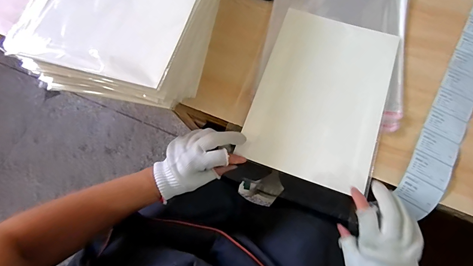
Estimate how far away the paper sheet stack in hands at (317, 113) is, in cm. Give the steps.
Endpoints: (343, 22), (303, 179)
True size: about 27.4 cm
Apparent size = sqrt((343 - 303)^2 + (179 - 22)^2) = 162 px
Focal length: about 290 px
Distance = focal length * true size / apparent size = 290 * 27.4 / 162 = 49.0 cm
